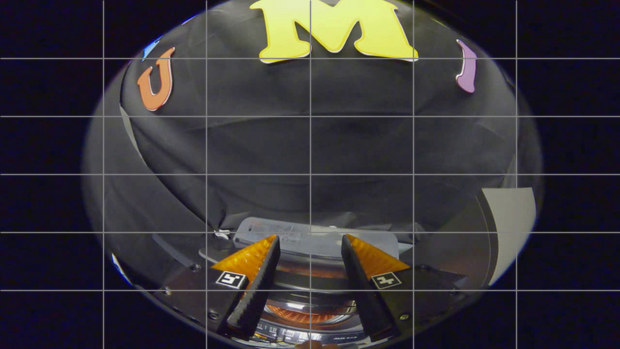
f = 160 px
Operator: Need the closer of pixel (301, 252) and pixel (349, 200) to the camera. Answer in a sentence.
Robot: Pixel (301, 252) is closer.
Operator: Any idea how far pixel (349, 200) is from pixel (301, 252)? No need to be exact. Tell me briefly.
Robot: Estimated: 0.46 m.
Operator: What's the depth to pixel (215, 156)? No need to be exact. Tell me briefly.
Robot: About 0.50 m.
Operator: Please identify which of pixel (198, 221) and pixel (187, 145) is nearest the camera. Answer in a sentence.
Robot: Pixel (187, 145) is closest.
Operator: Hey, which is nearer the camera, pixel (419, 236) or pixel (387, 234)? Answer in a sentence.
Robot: Pixel (387, 234) is in front.
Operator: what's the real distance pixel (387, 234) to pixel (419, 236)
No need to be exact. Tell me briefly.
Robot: Around 0.80 m.
